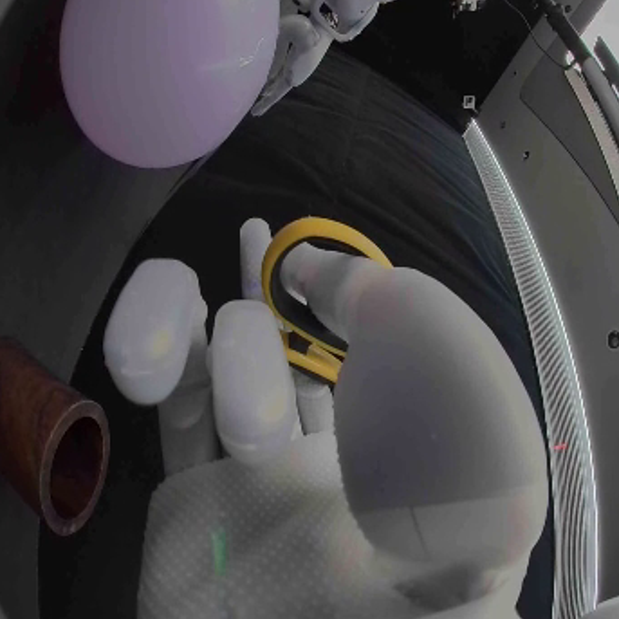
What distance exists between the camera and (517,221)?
1.292 m

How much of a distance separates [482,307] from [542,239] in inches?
28.37

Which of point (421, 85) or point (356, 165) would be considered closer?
point (356, 165)

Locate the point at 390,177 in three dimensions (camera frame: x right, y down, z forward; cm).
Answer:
(41.2, -56.1, 115.6)

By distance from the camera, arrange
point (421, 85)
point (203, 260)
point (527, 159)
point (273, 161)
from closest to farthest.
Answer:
1. point (203, 260)
2. point (273, 161)
3. point (527, 159)
4. point (421, 85)

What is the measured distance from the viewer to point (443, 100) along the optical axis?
1.973 m

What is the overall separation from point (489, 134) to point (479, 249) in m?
1.382

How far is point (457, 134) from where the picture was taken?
2.010m

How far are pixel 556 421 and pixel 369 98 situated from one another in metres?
2.069

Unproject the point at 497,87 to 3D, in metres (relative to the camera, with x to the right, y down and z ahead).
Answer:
(1.928, -1.982, 1.680)

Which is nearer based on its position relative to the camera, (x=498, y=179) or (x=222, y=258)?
(x=222, y=258)

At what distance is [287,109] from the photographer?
1.117 m

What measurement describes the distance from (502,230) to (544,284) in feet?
1.730

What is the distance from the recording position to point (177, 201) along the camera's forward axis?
73.8cm

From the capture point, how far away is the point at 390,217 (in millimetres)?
1025

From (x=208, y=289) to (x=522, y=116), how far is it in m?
2.598

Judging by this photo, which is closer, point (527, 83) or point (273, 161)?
point (273, 161)

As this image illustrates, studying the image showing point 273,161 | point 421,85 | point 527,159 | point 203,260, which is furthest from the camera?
point 421,85

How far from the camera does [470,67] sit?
1.736 meters

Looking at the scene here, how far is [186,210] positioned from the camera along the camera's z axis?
735 millimetres

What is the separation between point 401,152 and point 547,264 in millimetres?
1101

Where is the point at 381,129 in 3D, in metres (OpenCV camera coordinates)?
(0.434, -0.938, 1.352)

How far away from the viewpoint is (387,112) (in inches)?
59.28
